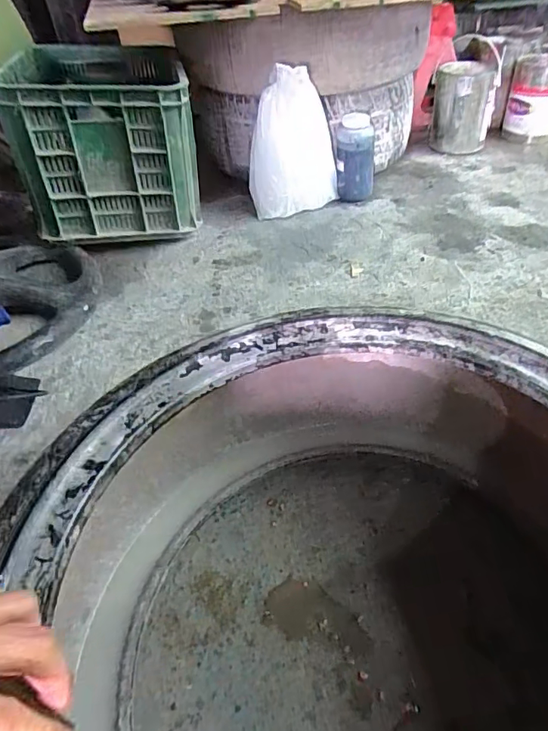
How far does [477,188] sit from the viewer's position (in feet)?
4.014

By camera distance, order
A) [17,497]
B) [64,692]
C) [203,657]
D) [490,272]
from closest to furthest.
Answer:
[64,692] → [17,497] → [203,657] → [490,272]

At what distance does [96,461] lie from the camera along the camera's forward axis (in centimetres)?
41.8

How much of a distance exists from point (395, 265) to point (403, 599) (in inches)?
27.21

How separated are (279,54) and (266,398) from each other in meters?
0.893

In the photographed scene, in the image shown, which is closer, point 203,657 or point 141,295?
point 203,657

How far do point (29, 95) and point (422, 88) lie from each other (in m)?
1.213

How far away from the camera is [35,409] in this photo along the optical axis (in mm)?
797

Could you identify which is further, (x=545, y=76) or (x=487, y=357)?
(x=545, y=76)

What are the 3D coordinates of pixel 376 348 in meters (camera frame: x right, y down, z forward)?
(0.108, -0.018, 0.498)

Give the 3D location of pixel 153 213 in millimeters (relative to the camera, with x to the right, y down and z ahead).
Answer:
(-264, -338, 1120)

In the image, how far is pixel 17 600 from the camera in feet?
0.849

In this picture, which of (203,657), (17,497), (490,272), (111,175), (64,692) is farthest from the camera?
(111,175)

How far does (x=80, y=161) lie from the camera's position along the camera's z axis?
1043mm

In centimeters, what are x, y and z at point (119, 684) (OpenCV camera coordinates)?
(-14.7, 30.7, 46.9)

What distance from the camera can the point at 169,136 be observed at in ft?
3.446

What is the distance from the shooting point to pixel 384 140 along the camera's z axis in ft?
4.158

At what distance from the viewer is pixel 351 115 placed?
1.183m

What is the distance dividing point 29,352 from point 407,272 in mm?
725

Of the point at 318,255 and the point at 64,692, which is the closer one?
the point at 64,692

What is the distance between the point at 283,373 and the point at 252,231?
65.4 cm

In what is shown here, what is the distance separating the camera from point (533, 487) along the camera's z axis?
52.9 cm

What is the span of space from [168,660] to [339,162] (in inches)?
43.22
